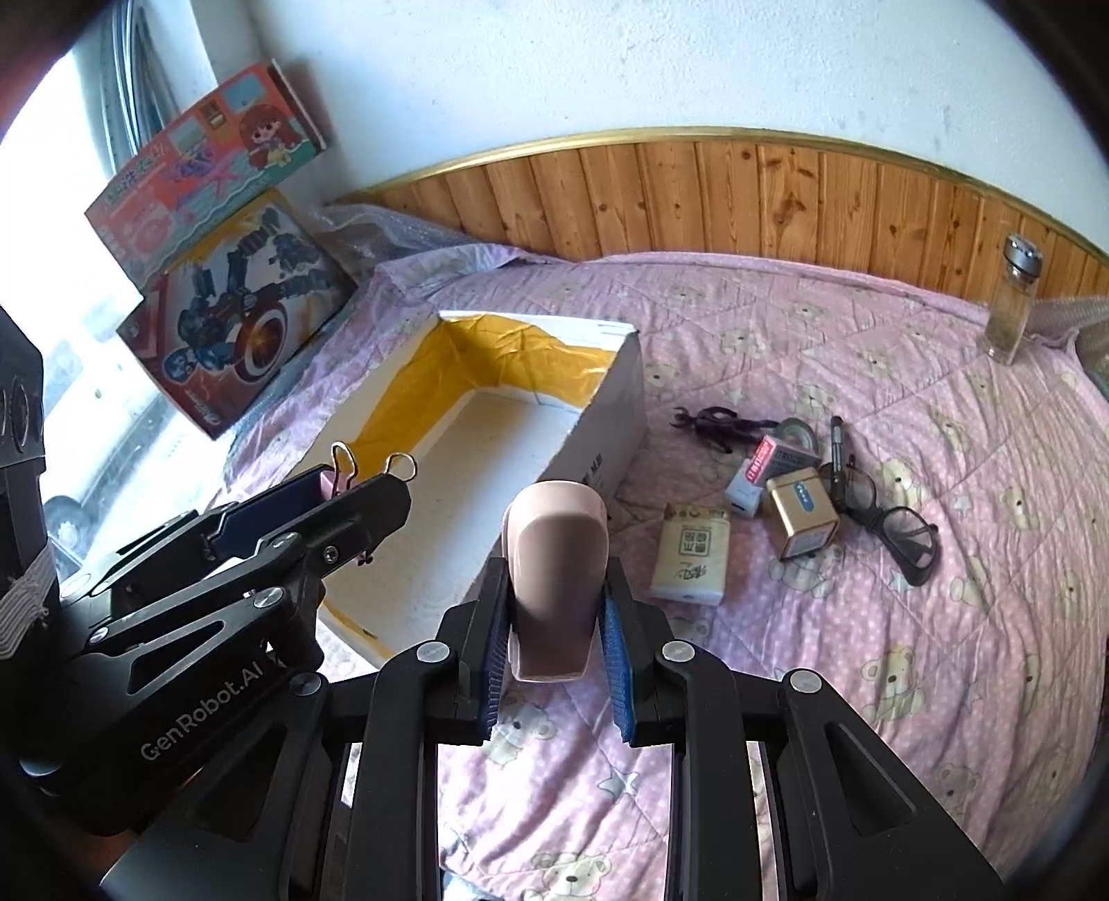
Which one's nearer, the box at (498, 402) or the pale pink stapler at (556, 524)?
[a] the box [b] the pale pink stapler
b
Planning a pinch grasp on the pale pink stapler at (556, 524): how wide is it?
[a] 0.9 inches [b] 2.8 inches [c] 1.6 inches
a
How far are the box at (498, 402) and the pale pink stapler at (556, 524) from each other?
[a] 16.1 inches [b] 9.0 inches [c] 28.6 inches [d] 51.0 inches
a
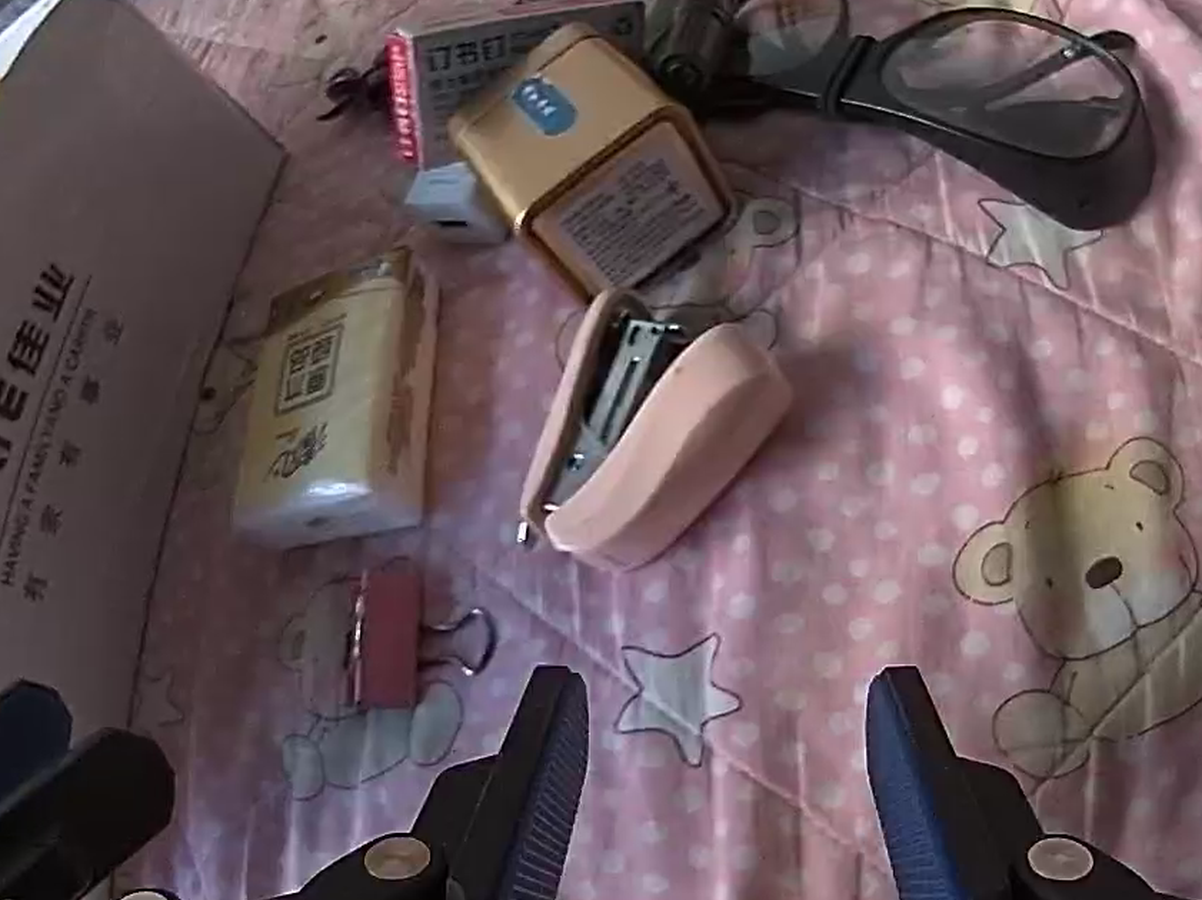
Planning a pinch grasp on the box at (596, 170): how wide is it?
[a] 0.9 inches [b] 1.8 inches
b
